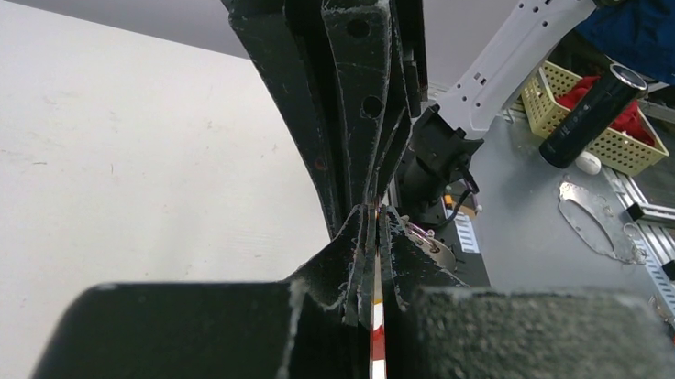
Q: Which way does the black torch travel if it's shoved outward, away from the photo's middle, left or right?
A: right
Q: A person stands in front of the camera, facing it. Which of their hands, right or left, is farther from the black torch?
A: right
